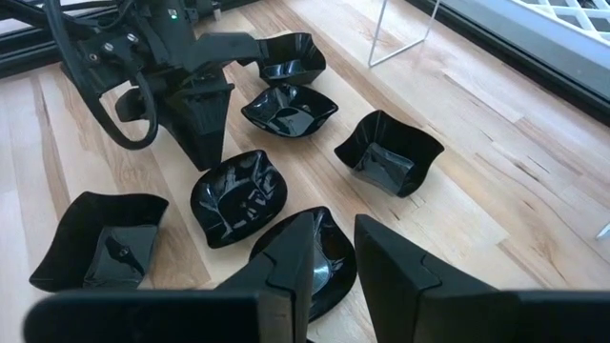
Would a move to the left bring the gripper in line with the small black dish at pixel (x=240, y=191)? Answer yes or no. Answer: Yes
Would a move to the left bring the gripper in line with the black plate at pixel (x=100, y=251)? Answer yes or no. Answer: Yes
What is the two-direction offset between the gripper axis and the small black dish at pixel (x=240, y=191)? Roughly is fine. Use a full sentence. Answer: Aligning the claw with the small black dish at pixel (x=240, y=191) in the gripper's own frame takes 7 cm to the left and 6 cm down.
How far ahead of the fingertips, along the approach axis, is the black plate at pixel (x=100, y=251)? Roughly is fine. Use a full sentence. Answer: The approach depth from the fingertips to the black plate at pixel (x=100, y=251) is about 12 cm.
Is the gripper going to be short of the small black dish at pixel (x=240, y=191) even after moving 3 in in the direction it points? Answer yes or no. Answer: Yes
